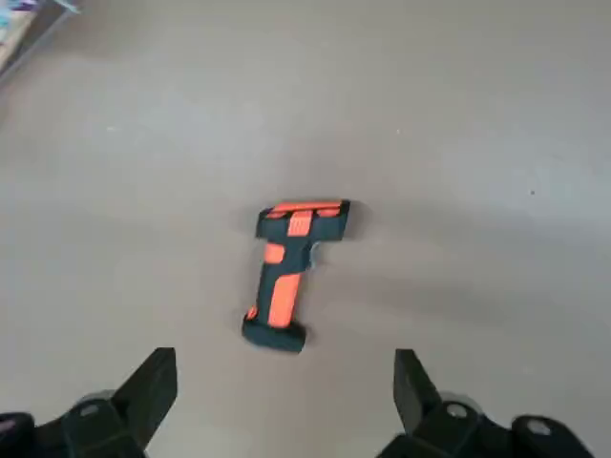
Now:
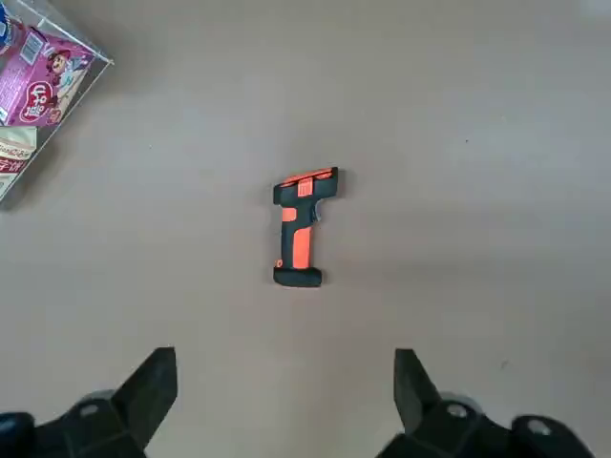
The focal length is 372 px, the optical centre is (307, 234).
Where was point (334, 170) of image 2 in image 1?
[344, 205]
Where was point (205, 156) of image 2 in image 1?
[180, 155]
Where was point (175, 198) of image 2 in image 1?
[133, 203]
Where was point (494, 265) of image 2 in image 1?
[533, 364]
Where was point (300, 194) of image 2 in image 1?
[291, 232]
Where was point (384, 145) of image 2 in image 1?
[417, 182]
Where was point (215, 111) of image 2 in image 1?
[201, 98]
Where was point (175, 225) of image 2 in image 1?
[128, 237]
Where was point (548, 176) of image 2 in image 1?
out of view
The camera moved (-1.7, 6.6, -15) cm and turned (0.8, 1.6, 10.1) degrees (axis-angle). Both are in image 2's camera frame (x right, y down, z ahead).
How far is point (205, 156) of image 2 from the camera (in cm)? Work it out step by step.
Same point in image 1: (180, 155)
Lens distortion: small
Corrected for the turn = (180, 155) rotated by (-0.8, -1.6, -10.1) degrees = (157, 184)
Disparity in x = 157 - 205 = -48 px
Pixels from centre = 157 - 307 = -150 px
Depth = (focal length · move right - pixels from centre · move ahead) / disparity = (372 · (-1.7) - (-150) · (-15)) / (-48) = (-632.4 - 2250) / (-48) = -2882.4 / (-48) = 60.1 cm
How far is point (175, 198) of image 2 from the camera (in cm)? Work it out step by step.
Same point in image 1: (133, 203)
Lens distortion: small
Corrected for the turn = (133, 203) rotated by (-0.8, -1.6, -10.1) degrees = (118, 240)
Disparity in x = 118 - 175 = -57 px
Pixels from centre = 118 - 307 = -189 px
Depth = (focal length · move right - pixels from centre · move ahead) / disparity = (372 · (-1.7) - (-189) · (-15)) / (-57) = (-632.4 - 2835) / (-57) = -3467.4 / (-57) = 60.8 cm
